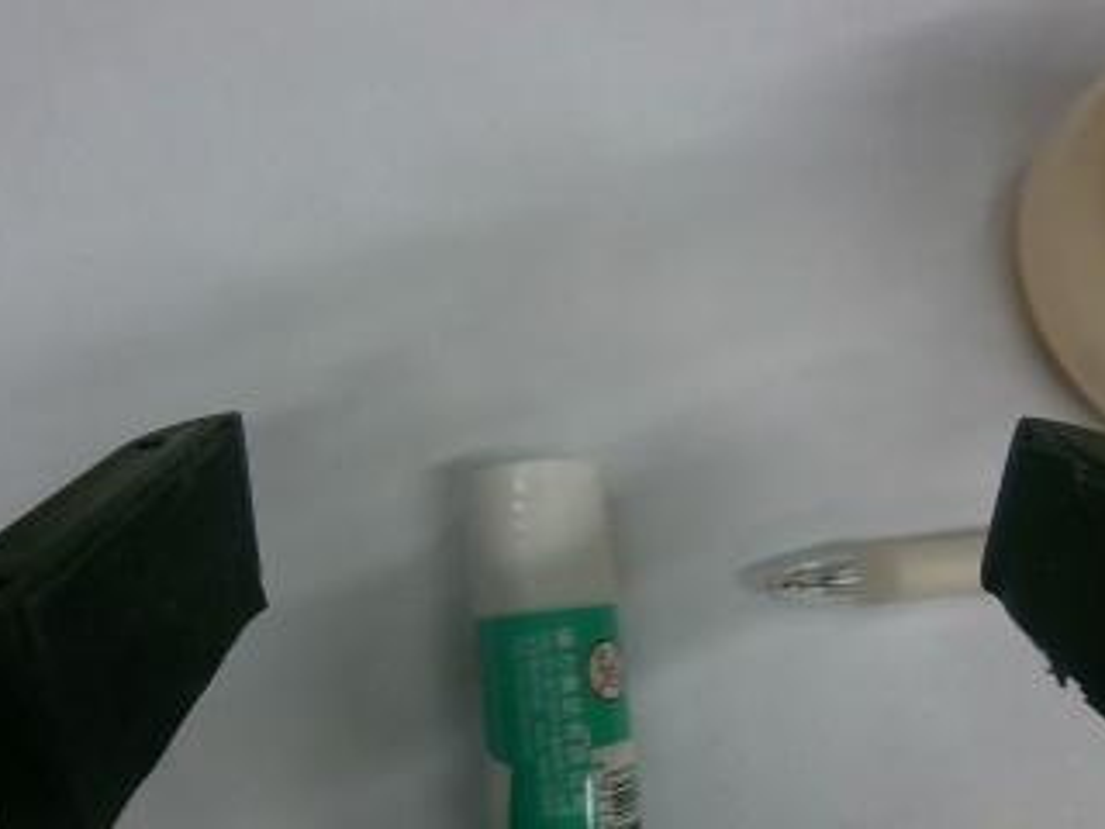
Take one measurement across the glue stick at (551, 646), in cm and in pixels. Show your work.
True size ≈ 2.3 cm
Opposite edges: (478, 654), (618, 640)
Size in pixels = √((618 − 478)² + (654 − 640)²) = 141 px
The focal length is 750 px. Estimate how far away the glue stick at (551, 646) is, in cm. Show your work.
Depth = focal length × true size / size in pixels = 750 × 2.3 / 141 = 12.2 cm
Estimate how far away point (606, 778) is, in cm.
11.5
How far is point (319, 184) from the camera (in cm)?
16.7
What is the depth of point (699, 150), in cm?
17.4
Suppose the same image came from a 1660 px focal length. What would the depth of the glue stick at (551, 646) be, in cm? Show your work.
Depth = focal length × true size / size in pixels = 1660 × 2.3 / 141 = 27.1 cm
